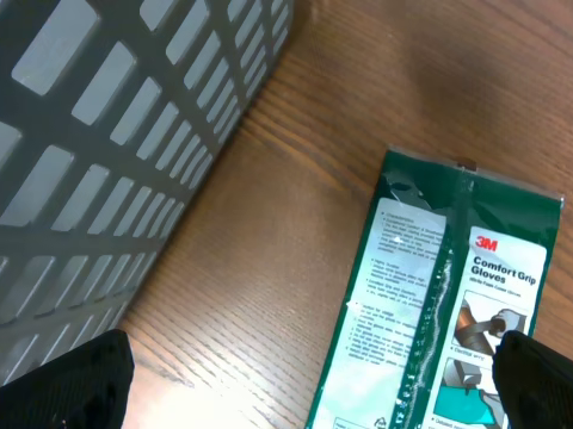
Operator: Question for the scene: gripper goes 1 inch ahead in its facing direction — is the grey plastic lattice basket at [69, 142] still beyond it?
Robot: Yes
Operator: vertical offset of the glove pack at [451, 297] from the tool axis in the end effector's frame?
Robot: 10.0 centimeters down
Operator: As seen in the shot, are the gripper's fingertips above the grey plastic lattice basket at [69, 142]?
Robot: No
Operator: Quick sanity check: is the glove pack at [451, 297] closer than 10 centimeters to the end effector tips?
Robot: No
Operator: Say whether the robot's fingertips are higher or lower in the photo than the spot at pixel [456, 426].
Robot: Higher
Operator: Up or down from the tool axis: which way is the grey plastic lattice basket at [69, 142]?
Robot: Up
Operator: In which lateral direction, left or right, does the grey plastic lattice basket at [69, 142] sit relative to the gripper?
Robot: left
